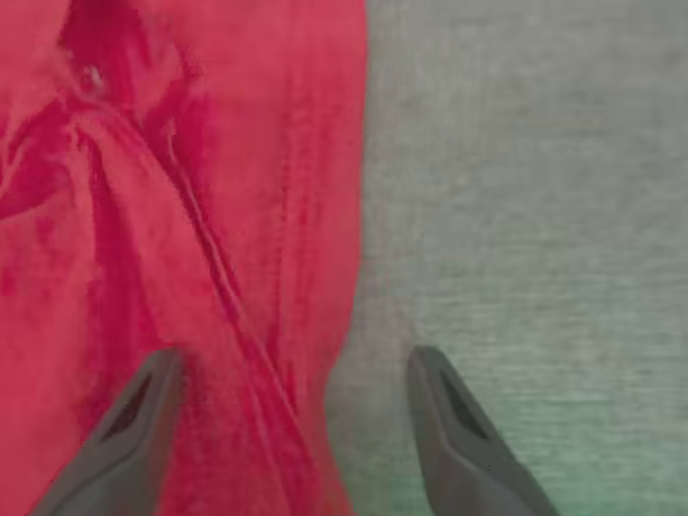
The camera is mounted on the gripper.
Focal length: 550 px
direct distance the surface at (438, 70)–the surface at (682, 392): 0.085 m.
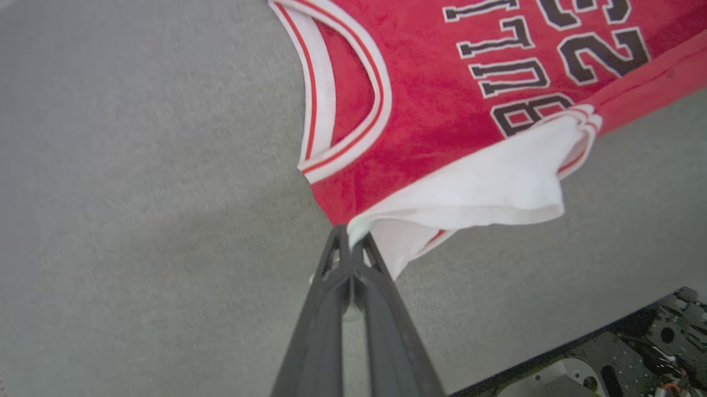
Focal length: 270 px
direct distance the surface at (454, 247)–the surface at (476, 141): 0.081 m.
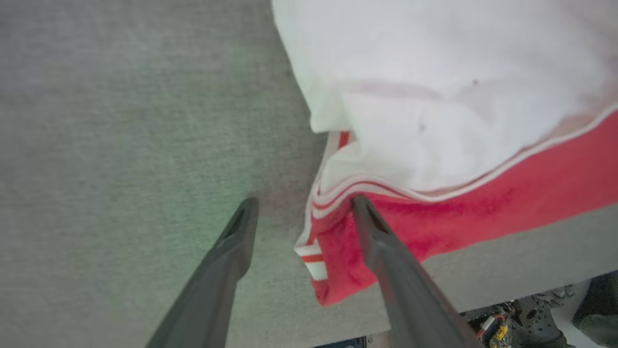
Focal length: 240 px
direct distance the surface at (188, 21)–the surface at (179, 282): 0.112 m.
